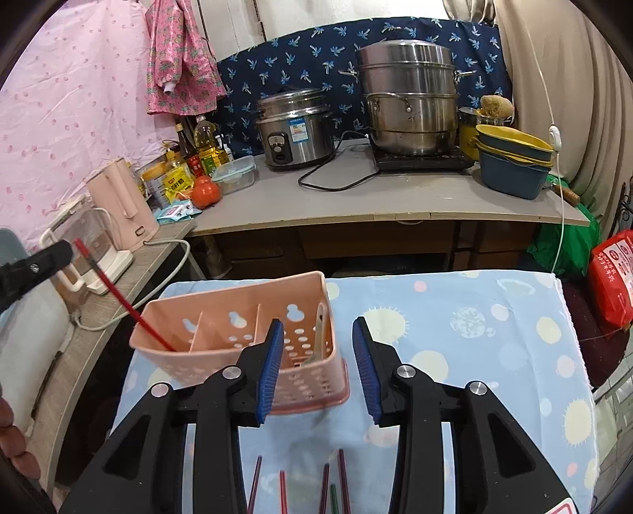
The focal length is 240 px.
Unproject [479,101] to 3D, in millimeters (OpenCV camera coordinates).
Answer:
(592, -606, 598)

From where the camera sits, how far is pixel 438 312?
0.301 metres

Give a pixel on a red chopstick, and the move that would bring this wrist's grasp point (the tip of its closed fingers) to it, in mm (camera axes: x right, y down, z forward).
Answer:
(135, 315), offset (-175, 10, 53)

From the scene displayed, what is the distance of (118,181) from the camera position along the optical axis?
1.315 feet

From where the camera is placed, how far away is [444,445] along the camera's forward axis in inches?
6.80

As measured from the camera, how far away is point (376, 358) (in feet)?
0.283

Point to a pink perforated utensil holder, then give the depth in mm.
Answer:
(237,328), 237 mm

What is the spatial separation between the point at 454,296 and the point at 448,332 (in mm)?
64

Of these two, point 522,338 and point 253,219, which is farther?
point 253,219

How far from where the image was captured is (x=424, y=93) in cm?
44.6

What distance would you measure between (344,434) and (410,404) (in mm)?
202

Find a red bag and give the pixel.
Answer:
[613,277]

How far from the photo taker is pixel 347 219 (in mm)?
491

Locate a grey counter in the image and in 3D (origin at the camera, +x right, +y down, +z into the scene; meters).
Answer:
(356, 198), at (0.086, -0.152, 0.533)

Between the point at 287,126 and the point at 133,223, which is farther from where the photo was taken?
the point at 287,126

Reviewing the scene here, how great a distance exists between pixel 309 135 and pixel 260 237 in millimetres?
348

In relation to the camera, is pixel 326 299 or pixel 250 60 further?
pixel 250 60

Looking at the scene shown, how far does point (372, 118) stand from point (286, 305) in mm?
596

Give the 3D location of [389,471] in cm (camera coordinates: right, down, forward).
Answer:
(7.0, 20.1, 16.9)

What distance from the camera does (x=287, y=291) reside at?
0.205m

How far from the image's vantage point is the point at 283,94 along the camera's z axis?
1.996 feet

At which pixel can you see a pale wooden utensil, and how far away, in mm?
(319,336), 207 mm
